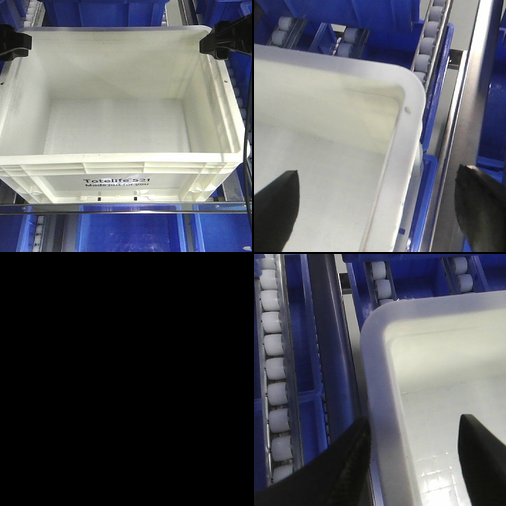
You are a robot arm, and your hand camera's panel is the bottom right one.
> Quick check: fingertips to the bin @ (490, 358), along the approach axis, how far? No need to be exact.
147 mm
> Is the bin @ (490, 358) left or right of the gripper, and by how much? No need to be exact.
right by 78 mm
